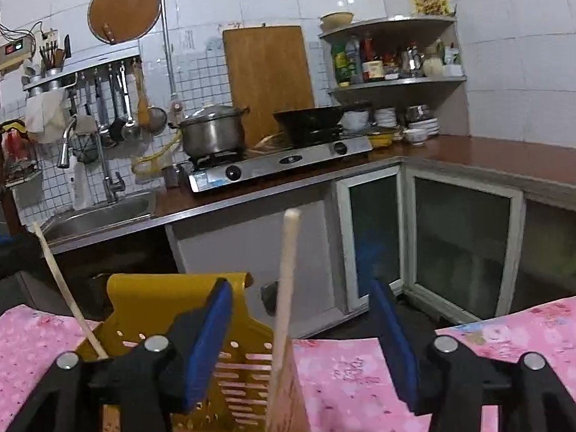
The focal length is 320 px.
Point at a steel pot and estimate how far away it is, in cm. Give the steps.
Location: (212, 130)
Edges: (182, 137), (242, 124)
Span in pixels = sqrt((242 - 182)**2 + (137 - 124)**2) = 61 px
Physical span ~ 22.9 cm
Depth = focal length * physical span / span in pixels = 320 * 22.9 / 61 = 120.1 cm
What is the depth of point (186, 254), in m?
1.00
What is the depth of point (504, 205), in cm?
82.6
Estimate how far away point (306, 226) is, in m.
1.19
